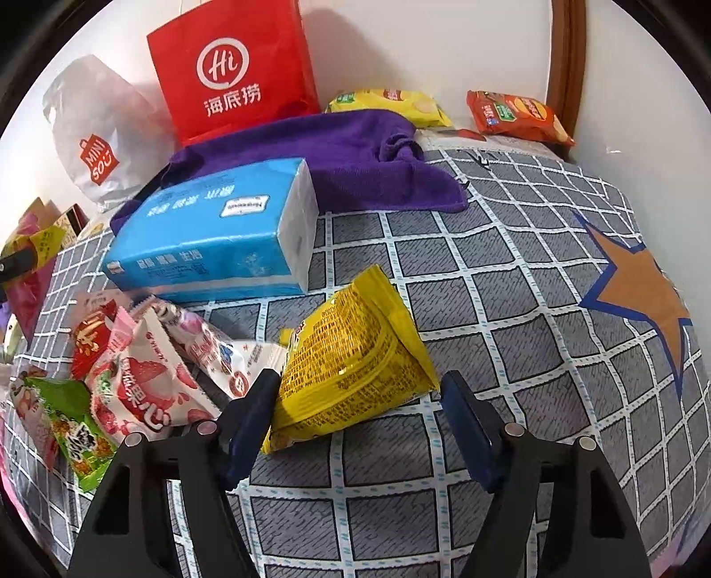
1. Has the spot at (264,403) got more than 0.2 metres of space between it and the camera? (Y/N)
N
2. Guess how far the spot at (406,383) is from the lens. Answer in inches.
about 3.7 inches
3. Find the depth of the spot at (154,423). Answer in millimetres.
about 97 millimetres
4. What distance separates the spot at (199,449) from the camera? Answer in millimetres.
about 59 millimetres
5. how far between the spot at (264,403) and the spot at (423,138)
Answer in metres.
about 0.359 metres
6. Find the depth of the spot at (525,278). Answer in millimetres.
about 155 millimetres
